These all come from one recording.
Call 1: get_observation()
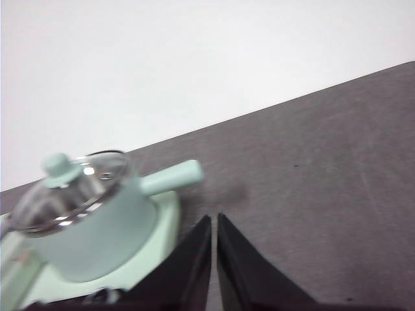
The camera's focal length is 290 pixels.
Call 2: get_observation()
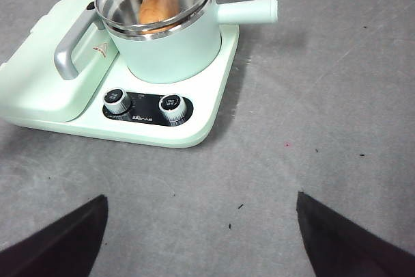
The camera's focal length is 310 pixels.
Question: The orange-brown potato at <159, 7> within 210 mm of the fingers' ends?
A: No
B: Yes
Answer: A

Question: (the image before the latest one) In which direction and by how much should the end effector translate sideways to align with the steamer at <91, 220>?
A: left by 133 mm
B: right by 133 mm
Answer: A

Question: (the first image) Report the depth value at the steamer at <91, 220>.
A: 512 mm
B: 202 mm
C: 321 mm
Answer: C

